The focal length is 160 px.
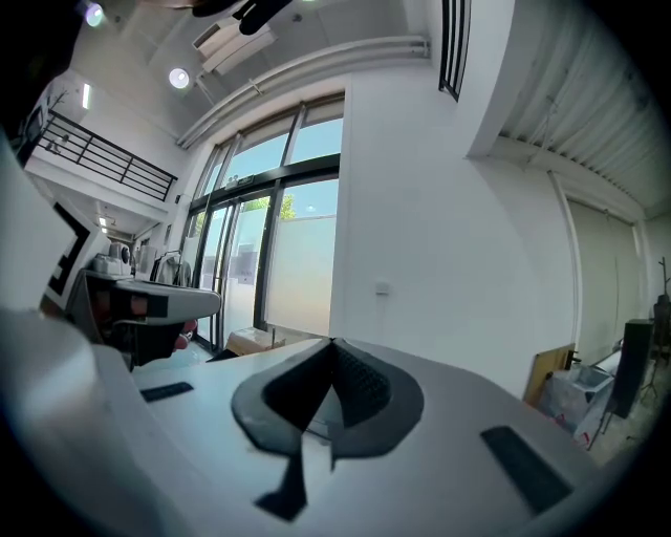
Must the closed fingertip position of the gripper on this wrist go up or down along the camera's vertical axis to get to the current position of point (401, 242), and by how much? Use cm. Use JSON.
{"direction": "up", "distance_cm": 19.3}

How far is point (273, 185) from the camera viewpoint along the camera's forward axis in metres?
1.931

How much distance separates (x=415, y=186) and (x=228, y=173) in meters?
3.163

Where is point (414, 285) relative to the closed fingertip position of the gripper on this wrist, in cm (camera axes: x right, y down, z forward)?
(53.9, 10.7, 90.0)

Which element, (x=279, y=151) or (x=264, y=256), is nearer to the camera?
(x=264, y=256)

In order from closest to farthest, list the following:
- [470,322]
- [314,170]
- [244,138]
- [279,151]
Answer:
[470,322] < [314,170] < [279,151] < [244,138]

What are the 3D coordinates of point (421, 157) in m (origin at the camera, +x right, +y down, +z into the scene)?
(0.737, -0.905, 1.120)

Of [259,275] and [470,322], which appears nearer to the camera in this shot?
[470,322]

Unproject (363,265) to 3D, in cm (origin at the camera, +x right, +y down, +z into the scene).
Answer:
(19.2, 2.5, 113.2)

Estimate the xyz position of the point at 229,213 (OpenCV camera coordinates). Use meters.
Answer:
(-1.680, -0.763, 2.123)

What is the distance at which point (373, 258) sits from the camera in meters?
1.118

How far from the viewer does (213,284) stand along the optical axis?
6.309 ft

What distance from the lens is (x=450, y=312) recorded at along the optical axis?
2.963 feet

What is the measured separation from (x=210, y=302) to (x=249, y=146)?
3.565 metres

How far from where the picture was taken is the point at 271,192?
6.316 feet

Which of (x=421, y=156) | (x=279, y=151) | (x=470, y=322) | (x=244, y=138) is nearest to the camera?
(x=470, y=322)

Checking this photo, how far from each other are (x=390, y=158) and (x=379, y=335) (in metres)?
1.432

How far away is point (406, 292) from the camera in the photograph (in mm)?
1017

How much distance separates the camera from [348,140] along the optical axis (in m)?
1.357

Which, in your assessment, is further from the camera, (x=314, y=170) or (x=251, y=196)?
(x=251, y=196)

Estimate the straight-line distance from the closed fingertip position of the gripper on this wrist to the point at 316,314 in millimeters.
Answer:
1401

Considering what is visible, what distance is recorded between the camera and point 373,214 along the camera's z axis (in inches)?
46.01

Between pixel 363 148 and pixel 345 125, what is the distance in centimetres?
47.1

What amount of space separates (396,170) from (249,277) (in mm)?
1948

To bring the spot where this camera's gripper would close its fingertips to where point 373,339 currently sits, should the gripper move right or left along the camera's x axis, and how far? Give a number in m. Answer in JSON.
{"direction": "right", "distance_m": 0.263}

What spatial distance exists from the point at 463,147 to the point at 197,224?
4.127 metres

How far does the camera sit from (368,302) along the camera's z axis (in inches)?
42.40
